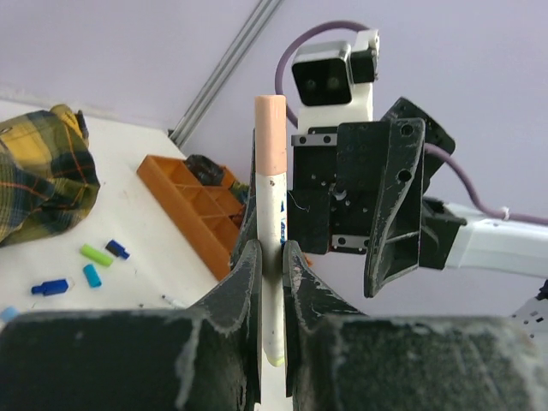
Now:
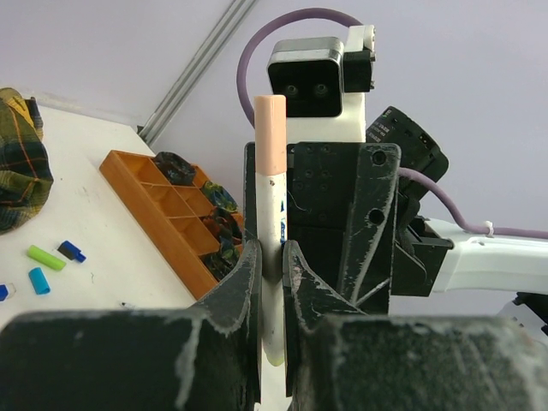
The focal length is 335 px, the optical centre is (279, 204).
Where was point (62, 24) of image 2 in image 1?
[102, 41]
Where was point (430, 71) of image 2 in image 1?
[453, 67]
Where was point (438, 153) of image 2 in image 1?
moved
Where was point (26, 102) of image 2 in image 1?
[76, 116]
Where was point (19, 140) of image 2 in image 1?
[71, 151]
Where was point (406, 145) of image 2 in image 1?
moved
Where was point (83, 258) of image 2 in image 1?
[127, 255]
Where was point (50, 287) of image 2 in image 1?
[102, 281]
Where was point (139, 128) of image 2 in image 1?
[170, 131]
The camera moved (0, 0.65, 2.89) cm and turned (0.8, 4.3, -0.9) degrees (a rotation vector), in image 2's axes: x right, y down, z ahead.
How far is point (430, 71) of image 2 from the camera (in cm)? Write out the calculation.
Same point in image 1: (453, 67)
Lens distortion: small
With the camera's turn undone = (453, 67) rotated by (-0.8, -4.3, 0.9) degrees = (423, 80)
Shift in y = 80 − 71 = 9 px, too small to triangulate
Depth ≈ 68.3 cm
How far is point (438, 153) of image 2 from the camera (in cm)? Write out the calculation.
Same point in image 1: it moved, so can't triangulate
Depth ≈ 26.1 cm
